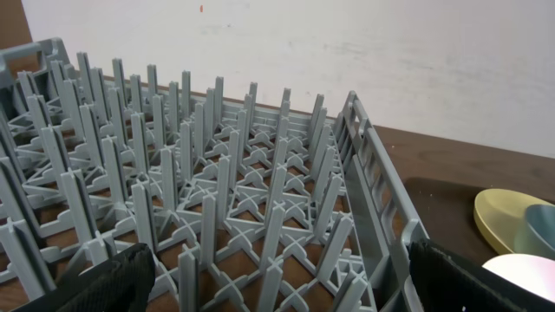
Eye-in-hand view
The depth at pixel (x=196, y=187) is 12.8 inches.
The distance from the camera to pixel (x=258, y=116) is 19.8 inches.
Pixel (x=371, y=290) is at a depth of 10.0 inches.
